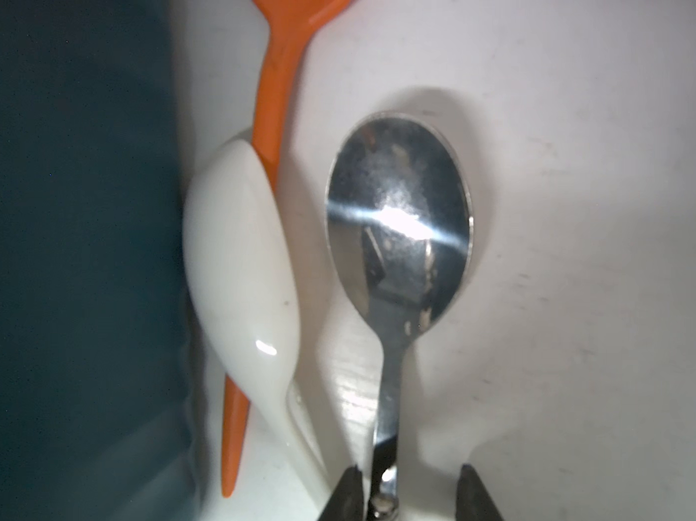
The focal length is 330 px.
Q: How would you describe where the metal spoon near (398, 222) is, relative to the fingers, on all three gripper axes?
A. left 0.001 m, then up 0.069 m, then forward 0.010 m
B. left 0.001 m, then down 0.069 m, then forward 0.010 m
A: A
